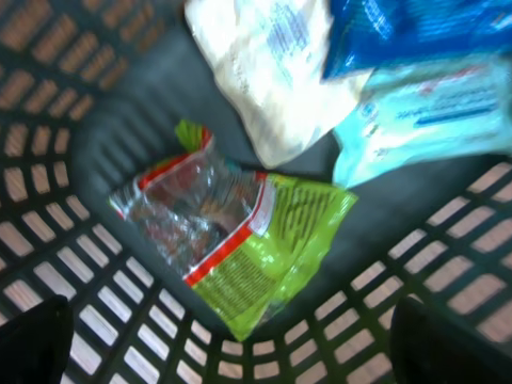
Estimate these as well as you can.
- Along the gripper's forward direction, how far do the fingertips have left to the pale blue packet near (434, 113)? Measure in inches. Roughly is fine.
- 6 in
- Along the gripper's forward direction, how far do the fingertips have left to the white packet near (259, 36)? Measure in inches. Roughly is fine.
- 7 in
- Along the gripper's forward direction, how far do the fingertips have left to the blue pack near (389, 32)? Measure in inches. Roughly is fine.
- 5 in
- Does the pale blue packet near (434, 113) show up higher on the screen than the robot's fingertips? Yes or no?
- yes
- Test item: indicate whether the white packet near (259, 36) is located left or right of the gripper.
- right
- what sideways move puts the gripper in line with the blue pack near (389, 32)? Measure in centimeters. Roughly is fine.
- 9 cm right
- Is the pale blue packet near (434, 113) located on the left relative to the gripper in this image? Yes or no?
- no
